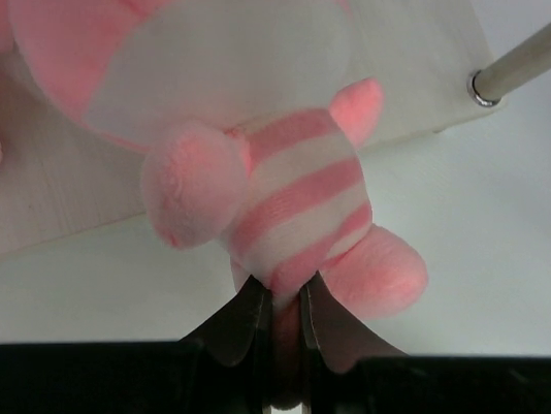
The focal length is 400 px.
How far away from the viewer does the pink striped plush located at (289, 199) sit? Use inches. 4.7 in.
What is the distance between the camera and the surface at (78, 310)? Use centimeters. It's 26.8 cm away.
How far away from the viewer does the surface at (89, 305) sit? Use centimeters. 27.0 cm from the camera.
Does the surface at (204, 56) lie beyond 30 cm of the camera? no
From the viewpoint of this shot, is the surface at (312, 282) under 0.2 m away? yes
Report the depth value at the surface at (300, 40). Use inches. It's 4.8 in away.
